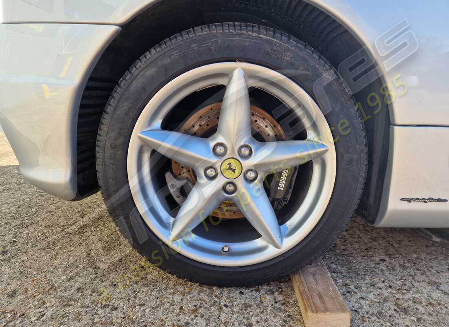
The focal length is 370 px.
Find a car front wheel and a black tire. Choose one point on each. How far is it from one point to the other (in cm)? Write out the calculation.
Car front wheel: at (232, 155), depth ≈ 89.0 cm
Black tire: at (213, 52), depth ≈ 83.5 cm
Difference across the image ≈ 23.6 cm
Depth difference = 89.0 − 83.5 = 5.5 cm
Straight-line distance = √(difference across the image² + depth difference²) = √(23.6² + 5.5²) = 24.2 cm
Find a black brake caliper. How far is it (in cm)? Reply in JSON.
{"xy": [282, 187], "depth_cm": 101.1}
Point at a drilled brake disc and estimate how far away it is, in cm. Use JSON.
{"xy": [209, 126], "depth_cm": 97.5}
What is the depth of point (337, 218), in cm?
89.9
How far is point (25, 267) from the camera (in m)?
1.009
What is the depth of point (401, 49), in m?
0.799
